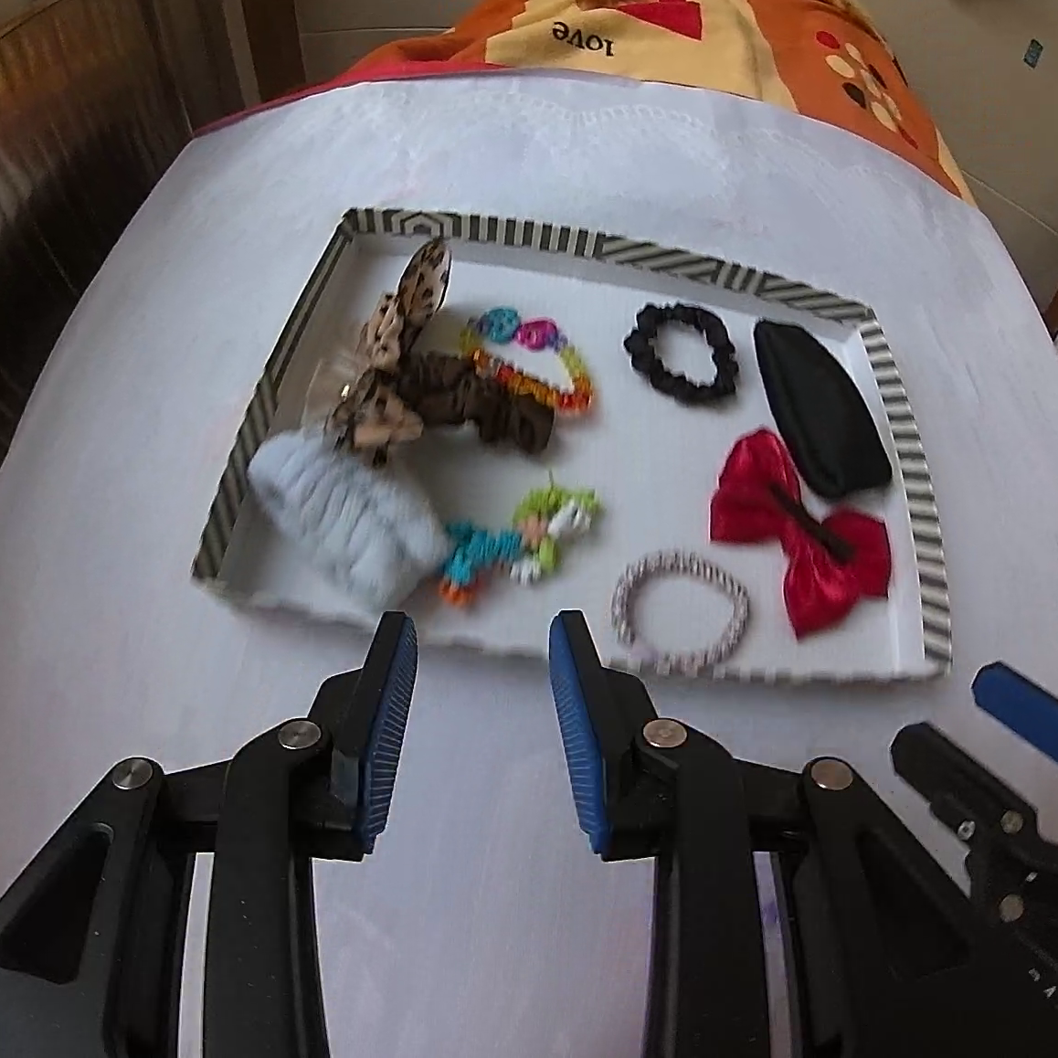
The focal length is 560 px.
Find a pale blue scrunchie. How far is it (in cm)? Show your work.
Location: (359, 523)
Edge pixels: (264, 443), (425, 576)
Apparent span = √((425 - 264)² + (576 - 443)²) = 209 px
Actual span ≈ 8.2 cm
Depth = focal length × actual span / apparent span = 560 × 8.2 / 209 = 22.0 cm
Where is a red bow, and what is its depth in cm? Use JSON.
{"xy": [837, 556], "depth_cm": 22.3}
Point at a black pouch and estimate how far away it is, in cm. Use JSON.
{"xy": [821, 417], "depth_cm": 24.4}
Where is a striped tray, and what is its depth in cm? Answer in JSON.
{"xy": [587, 251], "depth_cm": 29.7}
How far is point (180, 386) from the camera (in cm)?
27.0
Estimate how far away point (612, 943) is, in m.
0.162
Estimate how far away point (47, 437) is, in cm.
25.2
